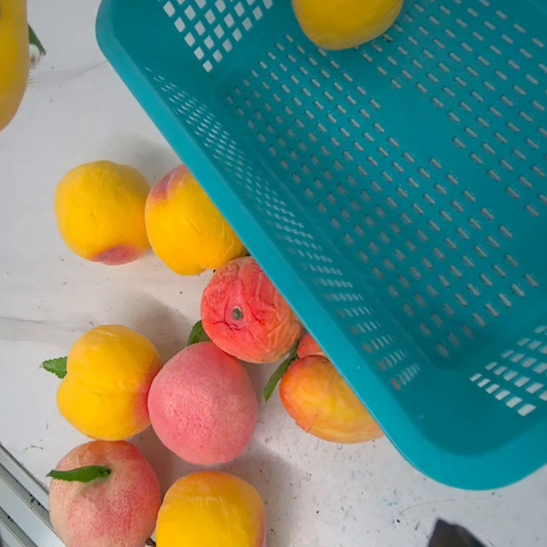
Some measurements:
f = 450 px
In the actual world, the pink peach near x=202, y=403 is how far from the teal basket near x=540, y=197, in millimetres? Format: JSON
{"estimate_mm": 243}

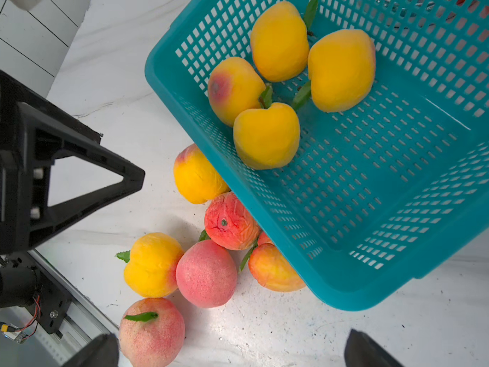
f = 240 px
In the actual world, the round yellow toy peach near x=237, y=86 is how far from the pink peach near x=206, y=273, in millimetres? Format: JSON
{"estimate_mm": 212}

